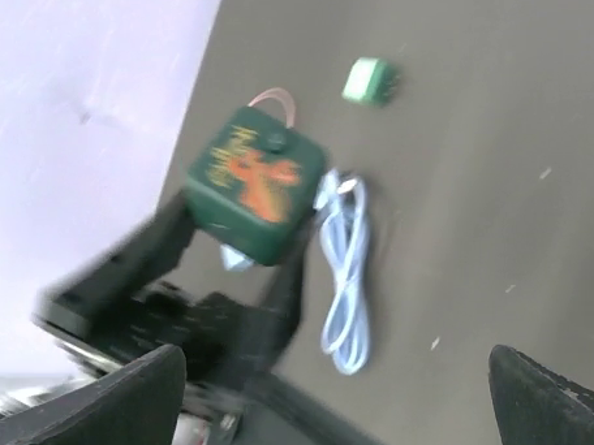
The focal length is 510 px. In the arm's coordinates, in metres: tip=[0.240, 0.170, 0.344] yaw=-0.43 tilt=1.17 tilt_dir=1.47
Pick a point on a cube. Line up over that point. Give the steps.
Cube: at (255, 185)
Going straight down, the gripper lands at: (582, 372)
Gap right in the image ≈ -0.083 m
Gap up in the image ≈ 0.085 m
Image right, in the arm's axes = (cos(yaw), sin(yaw)) = (cos(-0.43), sin(-0.43)) = (0.909, -0.417)
Image up, in the arm's axes = (-sin(yaw), cos(yaw)) = (0.417, 0.909)
Move = gap right × image right + gap up × image up = -0.083 × (0.909, -0.417) + 0.085 × (0.417, 0.909) = (-0.040, 0.112) m
Target = tip + move = (0.240, 0.170) + (-0.040, 0.112) = (0.200, 0.282) m
Length of the move = √((-0.040)² + 0.112²) = 0.119 m
Already lined up (within 0.02 m)? 0.119 ≥ 0.02, so no
